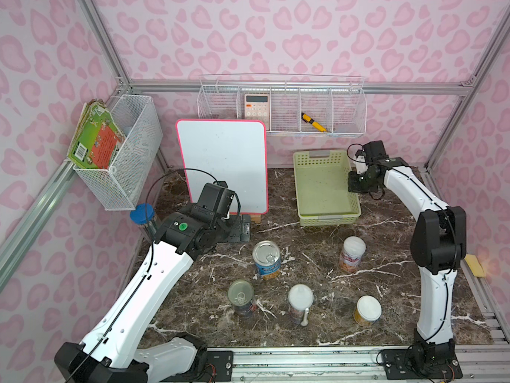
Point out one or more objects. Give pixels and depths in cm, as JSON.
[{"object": "pink can white lid", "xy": [354, 246], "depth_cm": 84.9}, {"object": "blue can silver top", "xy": [268, 266], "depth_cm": 82.6}, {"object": "orange can white lid", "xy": [368, 310], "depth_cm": 77.8}, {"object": "blue lid pencil tube", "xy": [140, 215], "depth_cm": 83.2}, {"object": "yellow can white lid", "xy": [301, 297], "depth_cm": 73.8}, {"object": "yellow black utility knife", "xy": [308, 118], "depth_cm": 100.4}]
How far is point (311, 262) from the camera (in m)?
0.95
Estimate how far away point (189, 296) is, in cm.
87.4
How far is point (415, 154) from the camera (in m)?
1.23
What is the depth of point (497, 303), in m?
0.90
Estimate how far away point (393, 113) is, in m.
1.07
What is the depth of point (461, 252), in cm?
58.5
